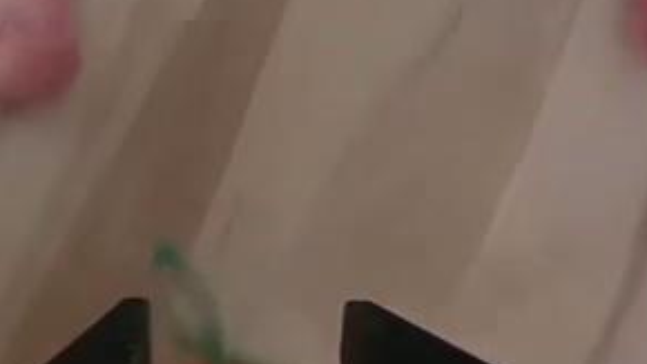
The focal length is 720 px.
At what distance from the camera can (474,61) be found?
0.206 metres

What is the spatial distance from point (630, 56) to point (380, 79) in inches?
3.47

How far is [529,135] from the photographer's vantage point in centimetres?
21.2

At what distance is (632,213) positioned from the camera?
8.95 inches

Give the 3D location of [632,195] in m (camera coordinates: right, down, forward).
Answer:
(0.087, 0.004, 0.228)

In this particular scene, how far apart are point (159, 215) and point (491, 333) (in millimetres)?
94

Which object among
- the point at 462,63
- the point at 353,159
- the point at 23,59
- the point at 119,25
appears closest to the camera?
the point at 23,59

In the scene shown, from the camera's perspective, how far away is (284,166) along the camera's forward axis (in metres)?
0.173

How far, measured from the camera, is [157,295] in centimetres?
15.4

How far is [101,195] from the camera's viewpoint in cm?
15.1

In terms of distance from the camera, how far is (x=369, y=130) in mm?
186

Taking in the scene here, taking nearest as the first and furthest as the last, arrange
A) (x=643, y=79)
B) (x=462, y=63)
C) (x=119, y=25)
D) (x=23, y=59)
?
(x=23, y=59), (x=119, y=25), (x=462, y=63), (x=643, y=79)

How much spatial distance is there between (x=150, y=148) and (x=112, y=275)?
2.9cm

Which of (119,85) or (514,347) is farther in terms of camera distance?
(514,347)

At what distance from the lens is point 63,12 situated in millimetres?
145

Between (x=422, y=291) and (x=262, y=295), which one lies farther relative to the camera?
(x=422, y=291)

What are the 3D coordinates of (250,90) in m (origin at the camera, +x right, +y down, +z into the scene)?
(-0.018, -0.021, 0.171)

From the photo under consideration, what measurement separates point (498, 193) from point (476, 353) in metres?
0.043

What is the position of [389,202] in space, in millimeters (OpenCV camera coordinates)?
(15, 5, 186)

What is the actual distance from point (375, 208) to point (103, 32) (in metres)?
0.078

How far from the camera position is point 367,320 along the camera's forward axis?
0.101m

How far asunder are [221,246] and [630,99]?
13.7 cm

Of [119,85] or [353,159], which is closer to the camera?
[119,85]
